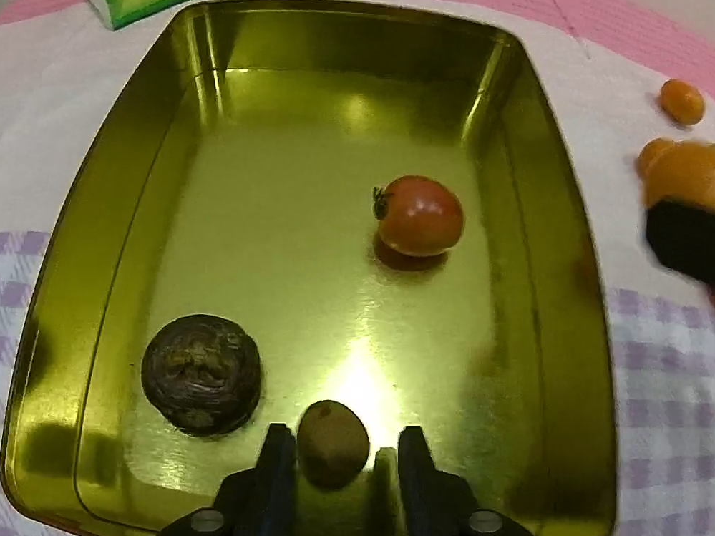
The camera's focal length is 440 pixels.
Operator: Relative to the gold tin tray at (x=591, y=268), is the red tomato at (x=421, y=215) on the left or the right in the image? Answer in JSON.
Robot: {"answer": "left"}
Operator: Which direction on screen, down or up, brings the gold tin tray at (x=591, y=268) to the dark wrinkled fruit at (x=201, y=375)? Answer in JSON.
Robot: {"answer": "down"}
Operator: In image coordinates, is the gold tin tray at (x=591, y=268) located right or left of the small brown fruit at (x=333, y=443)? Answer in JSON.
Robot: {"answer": "right"}
